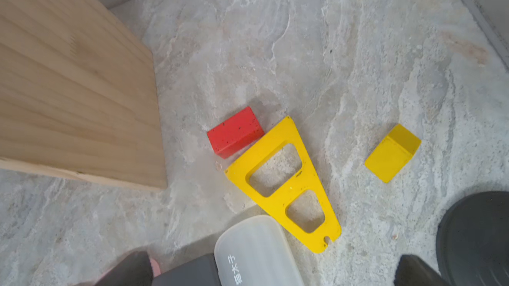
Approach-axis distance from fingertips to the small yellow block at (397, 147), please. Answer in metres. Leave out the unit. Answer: 0.154
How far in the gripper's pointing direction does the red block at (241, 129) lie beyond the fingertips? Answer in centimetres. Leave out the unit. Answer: 19.4
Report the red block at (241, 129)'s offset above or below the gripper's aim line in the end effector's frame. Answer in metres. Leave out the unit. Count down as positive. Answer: 0.055
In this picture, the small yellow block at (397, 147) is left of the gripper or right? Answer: right
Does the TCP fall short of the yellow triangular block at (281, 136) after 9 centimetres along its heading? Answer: Yes.
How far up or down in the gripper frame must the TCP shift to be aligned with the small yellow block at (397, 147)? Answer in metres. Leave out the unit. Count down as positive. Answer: 0.051
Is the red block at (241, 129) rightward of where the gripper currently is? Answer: No.
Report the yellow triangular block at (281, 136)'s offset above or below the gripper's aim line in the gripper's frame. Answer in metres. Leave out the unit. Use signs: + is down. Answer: 0.063
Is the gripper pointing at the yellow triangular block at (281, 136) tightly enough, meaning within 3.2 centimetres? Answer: No.
